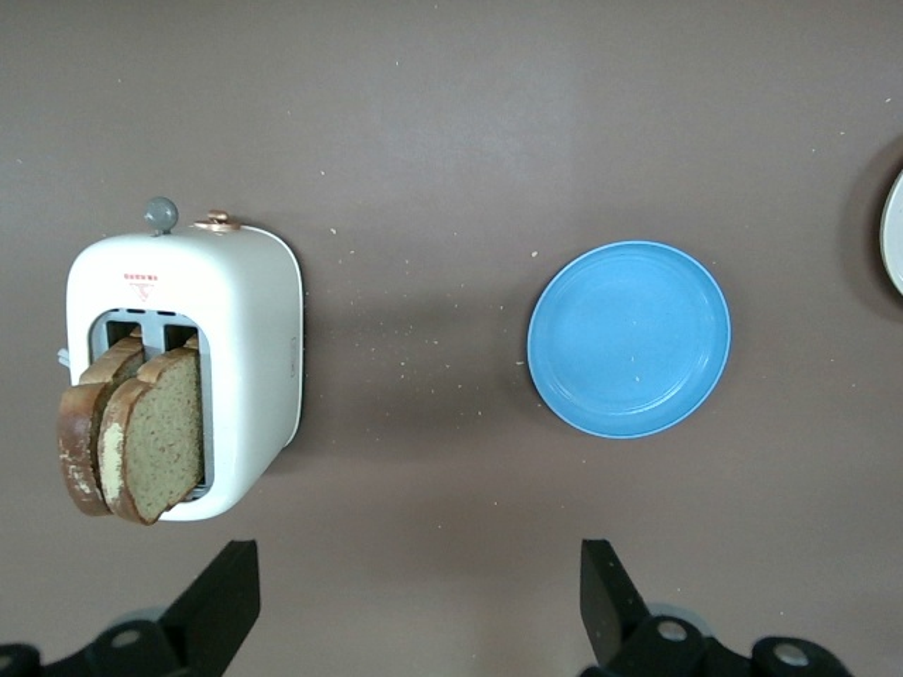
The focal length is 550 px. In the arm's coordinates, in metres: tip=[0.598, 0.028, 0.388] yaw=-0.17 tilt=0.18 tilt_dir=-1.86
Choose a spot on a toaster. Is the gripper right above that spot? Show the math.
Toaster: pixel (217, 278)
Going straight down, the gripper lands at: (453, 301)
Offset right in the picture ≈ -0.163 m
Offset up in the picture ≈ 0.050 m
Picture right, in the arm's axes = (cos(yaw), sin(yaw)) = (cos(-0.17), sin(-0.17)) = (0.986, -0.169)
Picture up, in the arm's axes = (-sin(yaw), cos(yaw)) = (0.169, 0.986)
Move = offset right × picture right + offset up × picture up = -0.163 × (0.986, -0.169) + 0.050 × (0.169, 0.986) = (-0.152, 0.077) m
New position = tip + move = (0.598, 0.028) + (-0.152, 0.077) = (0.446, 0.105) m
Length of the move = √((-0.152)² + 0.077²) = 0.170 m
Lined up (within 0.02 m)? 0.170 ≥ 0.02, so no
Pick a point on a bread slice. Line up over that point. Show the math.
Bread slice: pixel (82, 402)
Going straight down, the gripper lands at: (453, 301)
Offset right in the picture ≈ -0.228 m
Offset up in the picture ≈ -0.017 m
Picture right, in the arm's axes = (cos(yaw), sin(yaw)) = (cos(-0.17), sin(-0.17)) = (0.986, -0.169)
Picture up, in the arm's axes = (-sin(yaw), cos(yaw)) = (0.169, 0.986)
Move = offset right × picture right + offset up × picture up = -0.228 × (0.986, -0.169) + (-0.017) × (0.169, 0.986) = (-0.228, 0.022) m
New position = tip + move = (0.598, 0.028) + (-0.228, 0.022) = (0.370, 0.050) m
Length of the move = √((-0.228)² + 0.022²) = 0.229 m
Already lined up (within 0.02 m)? 0.229 ≥ 0.02, so no
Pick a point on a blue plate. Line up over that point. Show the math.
Blue plate: pixel (628, 337)
Going straight down, the gripper lands at: (453, 301)
Offset right in the picture ≈ 0.175 m
Offset up in the picture ≈ -0.039 m
Picture right, in the arm's axes = (cos(yaw), sin(yaw)) = (cos(-0.17), sin(-0.17)) = (0.986, -0.169)
Picture up, in the arm's axes = (-sin(yaw), cos(yaw)) = (0.169, 0.986)
Move = offset right × picture right + offset up × picture up = 0.175 × (0.986, -0.169) + (-0.039) × (0.169, 0.986) = (0.166, -0.068) m
New position = tip + move = (0.598, 0.028) + (0.166, -0.068) = (0.764, -0.040) m
Length of the move = √(0.166² + (-0.068)²) = 0.179 m
Already lined up (within 0.02 m)? 0.179 ≥ 0.02, so no
